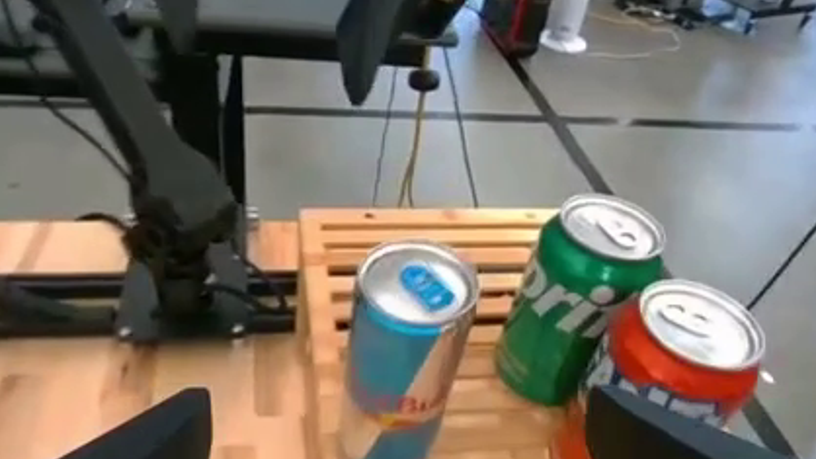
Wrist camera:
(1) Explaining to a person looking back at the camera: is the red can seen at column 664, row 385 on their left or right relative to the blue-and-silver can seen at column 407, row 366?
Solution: left
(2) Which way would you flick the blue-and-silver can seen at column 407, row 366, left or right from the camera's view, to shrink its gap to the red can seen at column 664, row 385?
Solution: right
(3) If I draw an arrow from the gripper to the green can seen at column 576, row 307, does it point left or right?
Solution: right
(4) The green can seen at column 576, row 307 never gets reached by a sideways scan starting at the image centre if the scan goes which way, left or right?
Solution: left
